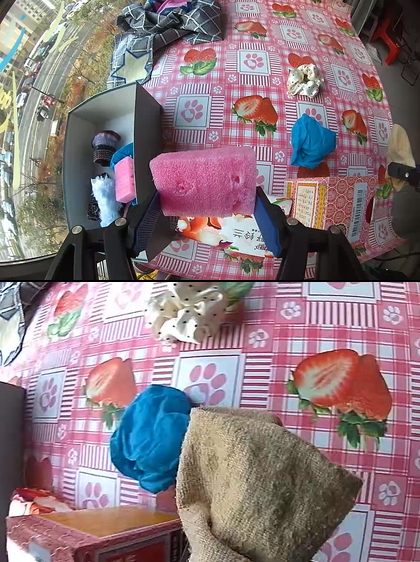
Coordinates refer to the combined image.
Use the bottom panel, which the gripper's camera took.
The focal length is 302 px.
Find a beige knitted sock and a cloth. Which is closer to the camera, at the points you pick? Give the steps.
Beige knitted sock: at (257, 504), depth ≈ 8.7 cm
Cloth: at (150, 436), depth ≈ 22.1 cm
Depths: 8.7 < 22.1
Closer: beige knitted sock
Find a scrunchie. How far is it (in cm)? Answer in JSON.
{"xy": [189, 309], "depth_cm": 23.1}
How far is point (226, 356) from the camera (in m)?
0.262
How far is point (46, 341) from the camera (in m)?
0.347
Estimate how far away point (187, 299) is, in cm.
22.4
